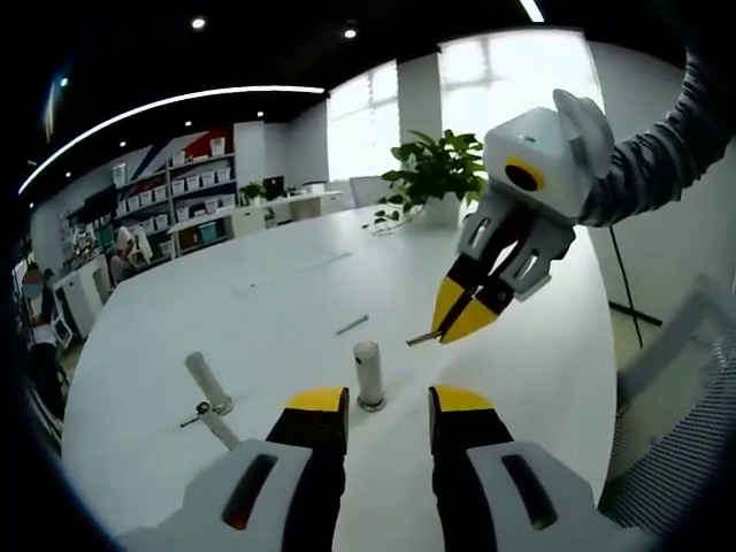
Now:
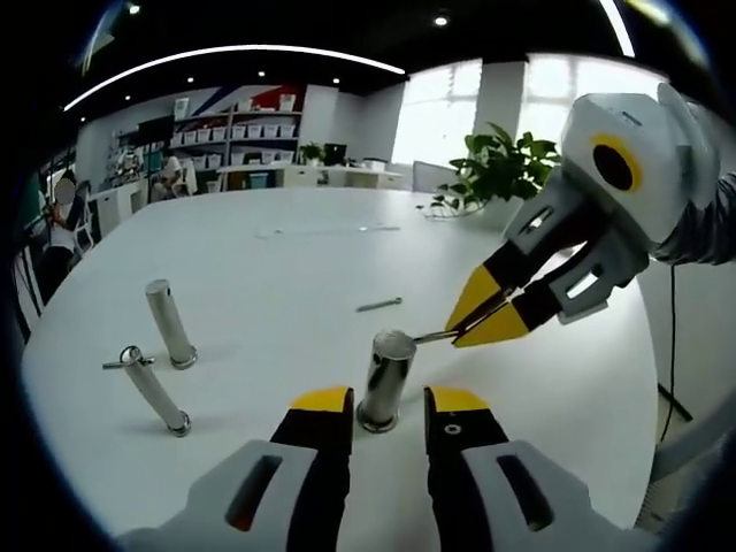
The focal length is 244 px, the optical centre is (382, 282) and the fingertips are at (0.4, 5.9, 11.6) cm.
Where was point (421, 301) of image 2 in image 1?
[387, 312]
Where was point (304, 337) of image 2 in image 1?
[304, 365]
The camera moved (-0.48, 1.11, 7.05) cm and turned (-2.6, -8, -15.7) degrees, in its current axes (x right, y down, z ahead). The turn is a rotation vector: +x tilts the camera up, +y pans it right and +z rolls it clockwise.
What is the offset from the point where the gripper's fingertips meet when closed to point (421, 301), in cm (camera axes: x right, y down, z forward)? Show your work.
Match in image 1: (387, 312)
Lens distortion: small
Corrected for the turn = (387, 312) rotated by (2.6, 8, 15.7) degrees = (414, 306)
Shift in x = 414 - 421 = -7 px, too small to triangulate
Depth ≈ 26.5 cm
Right of the camera = (x - centre x) × depth / focal length = (421 - 382) × 26.5 / 244 = 4.2 cm
Down from the camera = (y - centre y) × depth / focal length = (301 - 282) × 26.5 / 244 = 2.1 cm
From the fingertips = (right, down, depth) - fingertips = (4.2, 2.1, 26.5) - (0.4, 5.9, 11.6) = (3.8, -3.8, 14.9) cm
Between the fingers? no
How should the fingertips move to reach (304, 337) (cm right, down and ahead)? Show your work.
Match in image 1: (304, 365)
Lens distortion: too large to triangulate
Depth ≈ 18.8 cm
Right of the camera ≈ -6.4 cm
Down from the camera ≈ 4.5 cm
From the fingertips = (right, down, depth) - fingertips = (-6.4, 4.5, 18.8) - (0.4, 5.9, 11.6) = (-6.8, -1.4, 7.2) cm
Between the fingers? no
